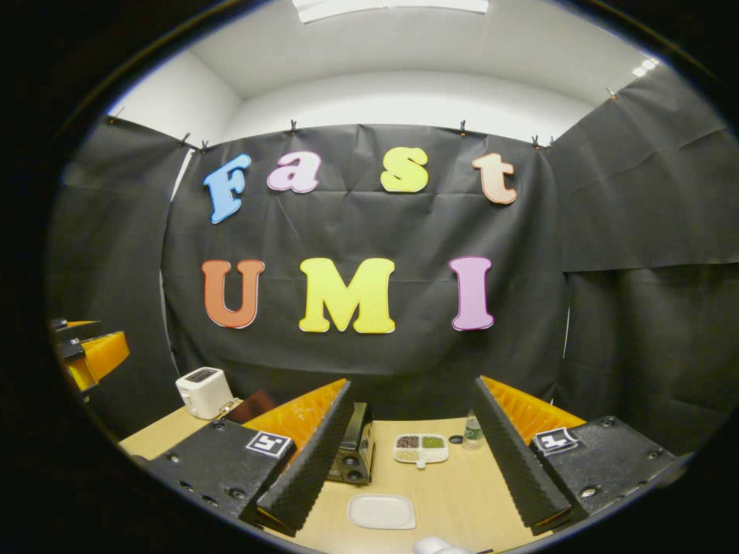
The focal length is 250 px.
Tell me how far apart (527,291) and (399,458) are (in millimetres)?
835

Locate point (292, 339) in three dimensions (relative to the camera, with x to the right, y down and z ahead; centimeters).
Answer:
(-28.9, 25.7, 84.9)

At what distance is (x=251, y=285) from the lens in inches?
33.42

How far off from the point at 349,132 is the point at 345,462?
51.51 inches

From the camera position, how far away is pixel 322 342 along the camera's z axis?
33.77 inches

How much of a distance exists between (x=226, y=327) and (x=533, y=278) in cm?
124.9

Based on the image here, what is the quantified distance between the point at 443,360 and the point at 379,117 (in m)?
1.295

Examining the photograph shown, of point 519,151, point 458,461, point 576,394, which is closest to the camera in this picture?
point 458,461

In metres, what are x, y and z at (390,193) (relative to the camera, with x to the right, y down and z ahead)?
(0.075, -0.377, 0.924)

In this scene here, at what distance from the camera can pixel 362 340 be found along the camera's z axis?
85.9 cm

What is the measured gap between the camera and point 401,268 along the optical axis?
0.889 metres

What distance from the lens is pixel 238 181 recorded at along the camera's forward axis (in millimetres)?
852

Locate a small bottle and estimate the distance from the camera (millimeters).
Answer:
(472, 431), 507 millimeters

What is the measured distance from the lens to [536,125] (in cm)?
91.1

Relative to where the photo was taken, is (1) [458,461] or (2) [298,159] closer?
(1) [458,461]

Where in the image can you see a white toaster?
(203, 391)

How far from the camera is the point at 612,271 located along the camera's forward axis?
1.746 feet

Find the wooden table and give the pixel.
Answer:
(455, 492)

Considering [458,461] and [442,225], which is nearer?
[458,461]

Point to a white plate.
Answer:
[380,511]

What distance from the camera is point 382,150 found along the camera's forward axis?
94.4 centimetres
